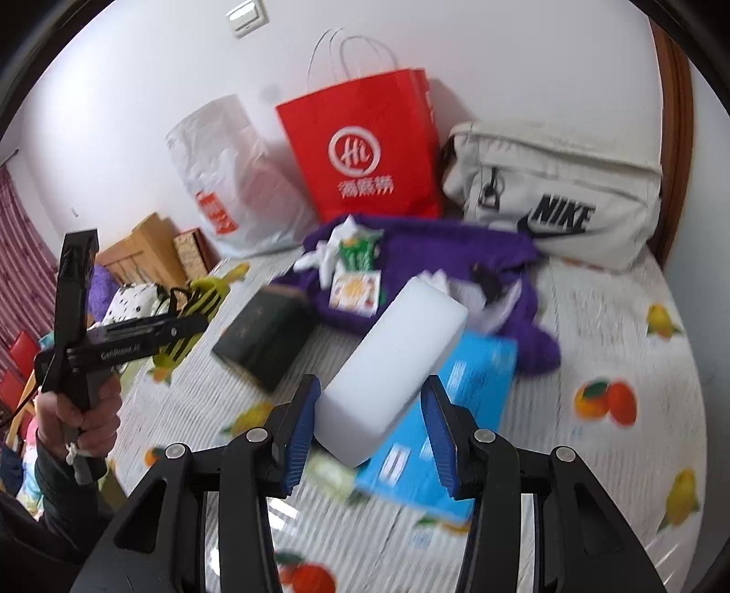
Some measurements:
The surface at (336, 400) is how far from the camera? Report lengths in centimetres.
Close to 9.9 centimetres.
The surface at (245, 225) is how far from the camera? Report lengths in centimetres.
Close to 46.6 centimetres.
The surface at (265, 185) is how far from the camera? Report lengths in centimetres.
Close to 44.5 centimetres.
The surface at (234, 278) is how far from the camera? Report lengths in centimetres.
Close to 51.6 centimetres.
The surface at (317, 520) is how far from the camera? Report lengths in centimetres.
Close to 20.2 centimetres.
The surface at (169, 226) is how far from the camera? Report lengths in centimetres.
Close to 81.5 centimetres.
